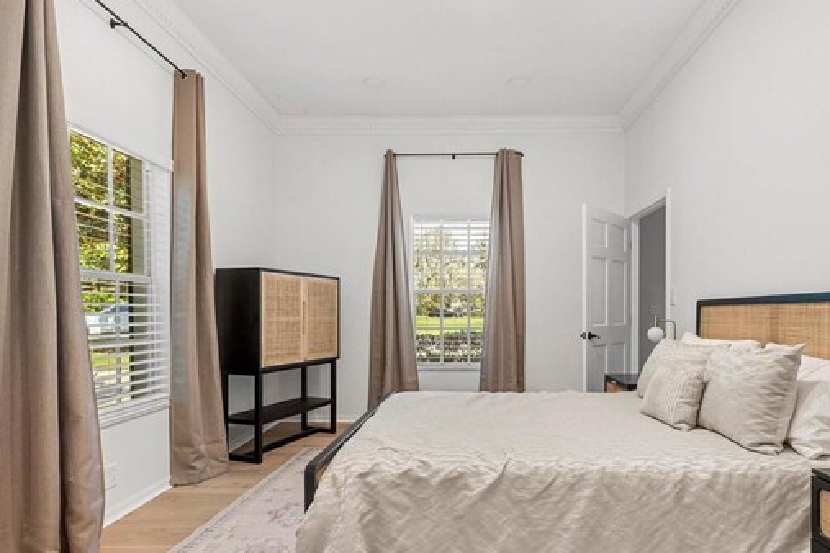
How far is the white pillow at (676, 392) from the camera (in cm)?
230.3
